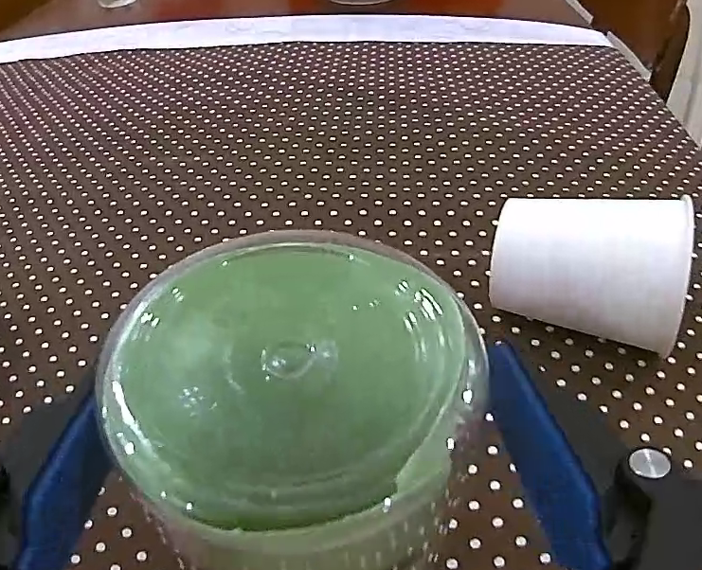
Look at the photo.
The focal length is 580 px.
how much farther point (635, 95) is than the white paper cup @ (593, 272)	226mm
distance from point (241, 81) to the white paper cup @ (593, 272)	370mm
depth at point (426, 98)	447mm
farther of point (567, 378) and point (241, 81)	point (241, 81)
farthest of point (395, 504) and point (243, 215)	point (243, 215)
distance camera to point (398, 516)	83mm
